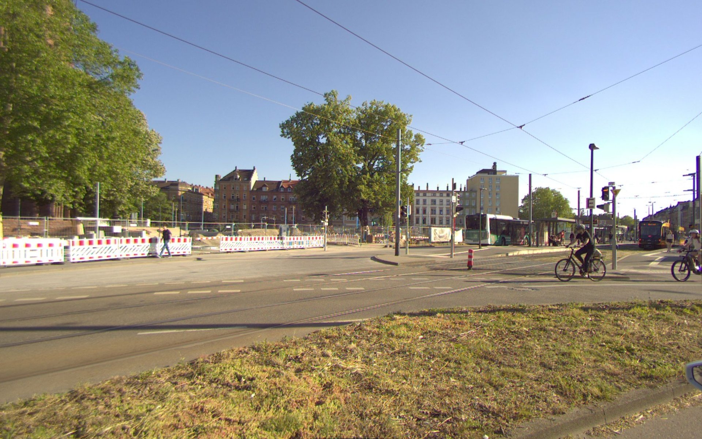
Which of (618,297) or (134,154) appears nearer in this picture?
(618,297)

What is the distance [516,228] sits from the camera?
39.2 metres

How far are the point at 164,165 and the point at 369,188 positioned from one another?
25.4 meters

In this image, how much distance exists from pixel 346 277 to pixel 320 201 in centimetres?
4100

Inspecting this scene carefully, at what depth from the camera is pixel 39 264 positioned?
13966 millimetres

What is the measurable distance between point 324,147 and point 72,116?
28.5 m

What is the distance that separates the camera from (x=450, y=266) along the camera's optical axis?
14.6 m

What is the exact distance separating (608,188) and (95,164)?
3264 centimetres

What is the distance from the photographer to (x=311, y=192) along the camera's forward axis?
5094cm

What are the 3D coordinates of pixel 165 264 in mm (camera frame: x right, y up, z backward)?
(-7838, -1679, -14965)

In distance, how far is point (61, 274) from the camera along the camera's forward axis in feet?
37.5

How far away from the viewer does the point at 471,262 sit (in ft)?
55.9

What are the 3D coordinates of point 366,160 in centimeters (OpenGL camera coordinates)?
(195, 915, -5569)

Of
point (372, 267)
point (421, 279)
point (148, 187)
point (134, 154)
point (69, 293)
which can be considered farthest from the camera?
point (148, 187)

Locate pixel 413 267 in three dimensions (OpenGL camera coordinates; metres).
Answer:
(2.31, -1.69, -13.89)

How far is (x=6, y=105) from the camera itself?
22942 mm

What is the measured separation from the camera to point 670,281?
1107 cm

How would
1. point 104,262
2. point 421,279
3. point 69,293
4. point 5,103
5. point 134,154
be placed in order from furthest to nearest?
point 134,154
point 5,103
point 104,262
point 421,279
point 69,293

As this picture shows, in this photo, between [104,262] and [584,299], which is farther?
[104,262]

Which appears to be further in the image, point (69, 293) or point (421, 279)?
point (421, 279)

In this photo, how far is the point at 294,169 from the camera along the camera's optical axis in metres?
53.1

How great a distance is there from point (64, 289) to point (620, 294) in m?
12.7

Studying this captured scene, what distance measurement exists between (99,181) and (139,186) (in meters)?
6.88
